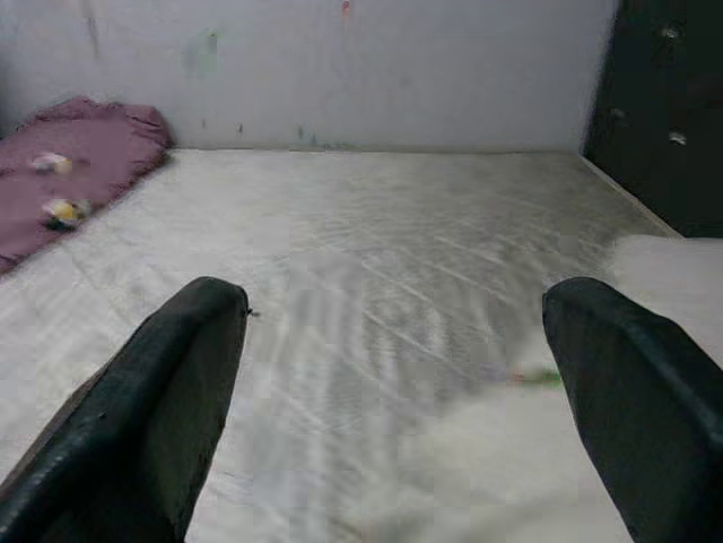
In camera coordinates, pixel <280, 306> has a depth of 70 centimeters.
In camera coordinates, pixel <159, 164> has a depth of 127 centimeters.
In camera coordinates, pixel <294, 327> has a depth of 66 centimeters.
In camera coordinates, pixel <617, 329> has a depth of 8 centimeters.
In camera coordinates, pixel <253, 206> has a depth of 103 centimeters.
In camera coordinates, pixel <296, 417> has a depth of 52 centimeters.
